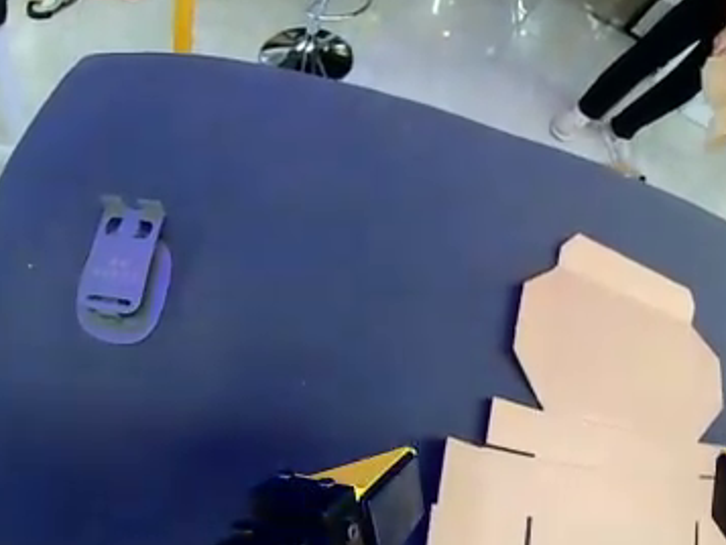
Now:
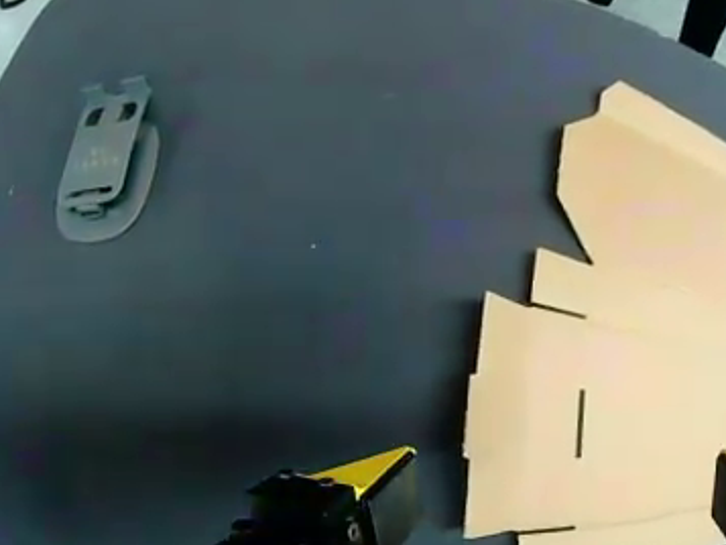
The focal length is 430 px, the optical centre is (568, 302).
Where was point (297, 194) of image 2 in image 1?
[292, 336]
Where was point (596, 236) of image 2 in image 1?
[548, 385]
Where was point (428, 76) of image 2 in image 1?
[406, 230]
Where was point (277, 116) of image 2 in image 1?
[275, 259]
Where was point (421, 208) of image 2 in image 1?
[396, 357]
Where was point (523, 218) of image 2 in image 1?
[482, 368]
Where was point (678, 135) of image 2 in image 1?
[632, 280]
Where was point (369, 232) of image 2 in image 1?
[351, 376]
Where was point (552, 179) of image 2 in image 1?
[510, 334]
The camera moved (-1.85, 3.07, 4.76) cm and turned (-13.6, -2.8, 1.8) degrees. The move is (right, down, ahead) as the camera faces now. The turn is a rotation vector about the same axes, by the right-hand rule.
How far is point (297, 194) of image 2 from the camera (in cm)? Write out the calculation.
Same point in image 1: (292, 336)
Lens distortion: too large to triangulate
Estimated depth ~ 20.4 cm
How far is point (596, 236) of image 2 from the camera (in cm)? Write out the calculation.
Same point in image 1: (548, 385)
Lens distortion: small
Corrected for the turn = (548, 385) rotated by (13.6, 2.8, -1.8) degrees = (570, 282)
Disparity in y = 282 - 236 = 46 px
Pixels from centre = 282 - 302 = -20 px
Depth = (focal length * move down - pixels from centre * move ahead) / disparity = (430 * 3.07 - (-20) * 4.76) / 46 = (1320.1 - (-95.2)) / 46 = 1415.3 / 46 = 30.8 cm
